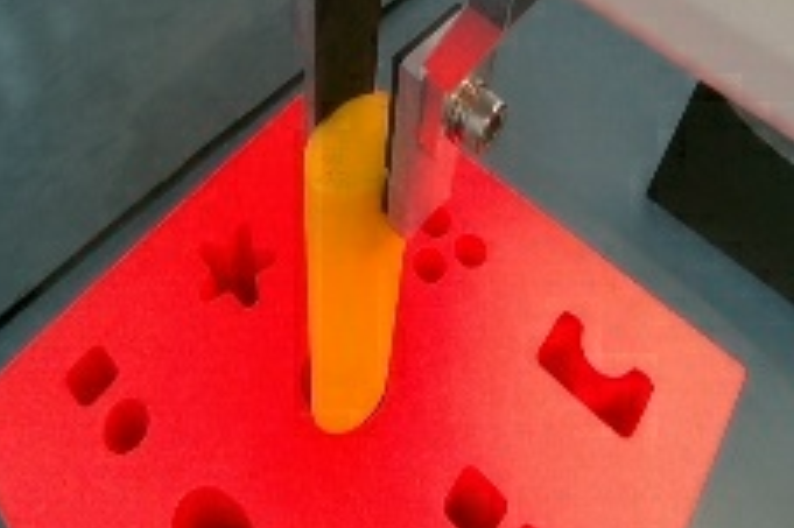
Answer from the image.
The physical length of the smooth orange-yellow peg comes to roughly 0.10 m.
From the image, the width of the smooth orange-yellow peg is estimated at 0.03 m.
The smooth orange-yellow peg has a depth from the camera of 0.16 m.
